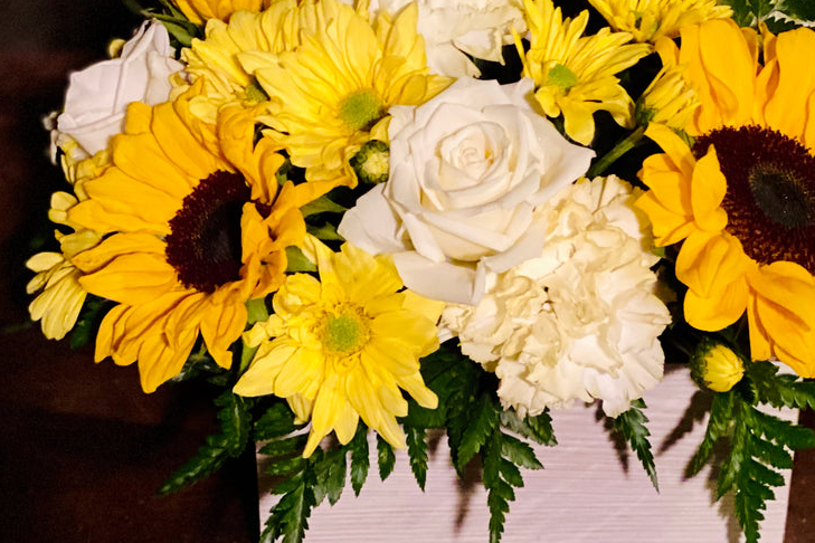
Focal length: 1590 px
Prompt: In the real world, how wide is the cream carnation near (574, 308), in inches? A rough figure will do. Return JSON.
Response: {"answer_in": 3}

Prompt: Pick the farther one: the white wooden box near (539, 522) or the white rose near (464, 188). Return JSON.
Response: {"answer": "white wooden box"}

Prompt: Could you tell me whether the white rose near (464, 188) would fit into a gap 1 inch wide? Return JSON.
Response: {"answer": false}

